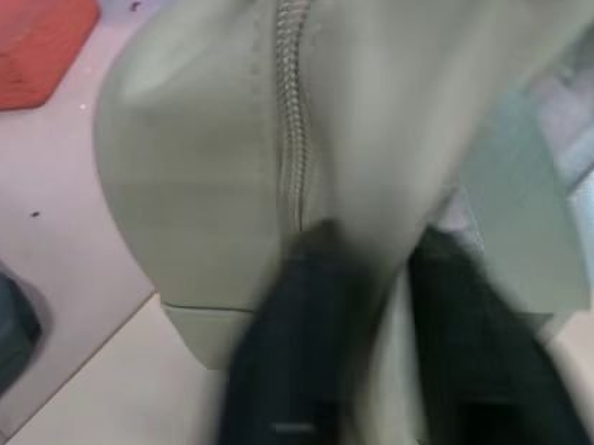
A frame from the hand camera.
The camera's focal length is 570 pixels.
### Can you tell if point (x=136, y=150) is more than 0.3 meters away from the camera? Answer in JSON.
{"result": false}

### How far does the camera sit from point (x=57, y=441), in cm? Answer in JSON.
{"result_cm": 23.0}

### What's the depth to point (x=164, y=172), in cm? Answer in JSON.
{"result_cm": 12.0}

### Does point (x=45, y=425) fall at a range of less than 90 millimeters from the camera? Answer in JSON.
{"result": false}

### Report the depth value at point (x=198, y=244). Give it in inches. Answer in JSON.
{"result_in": 5.2}

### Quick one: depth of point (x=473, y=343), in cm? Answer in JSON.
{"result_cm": 6.7}

